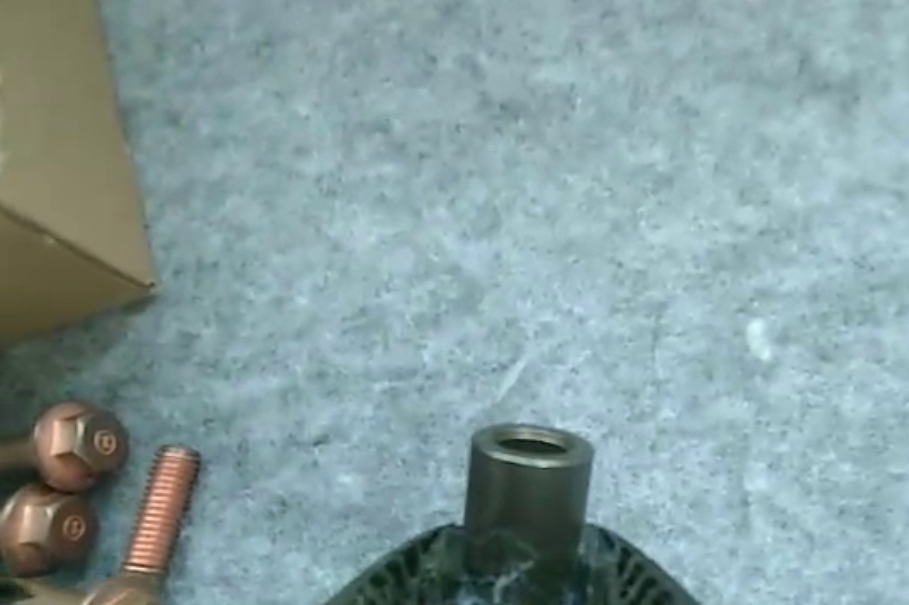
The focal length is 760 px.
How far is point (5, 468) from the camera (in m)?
0.171
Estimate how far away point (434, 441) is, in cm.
17.0
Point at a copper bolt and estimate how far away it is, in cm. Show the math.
Pixel: (77, 443)
Opposite edges: (39, 417), (86, 488)
Span in the image = √((86 − 39)² + (488 − 417)²) = 85 px
True span ≈ 1.8 cm
Depth = focal length × true span / span in the image = 760 × 1.8 / 85 = 16.1 cm
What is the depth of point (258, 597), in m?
0.169
